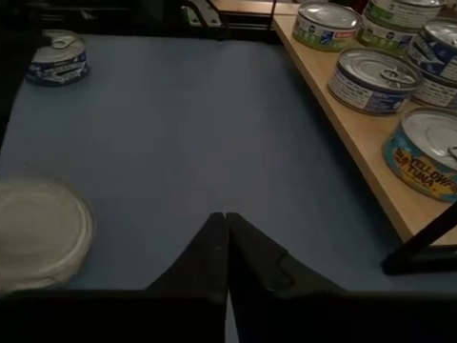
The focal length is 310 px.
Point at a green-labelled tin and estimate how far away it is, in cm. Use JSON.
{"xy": [327, 23], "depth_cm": 39.2}
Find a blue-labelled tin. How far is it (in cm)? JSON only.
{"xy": [59, 67], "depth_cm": 36.5}
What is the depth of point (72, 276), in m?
0.226
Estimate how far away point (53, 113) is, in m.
0.344
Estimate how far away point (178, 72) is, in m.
0.423
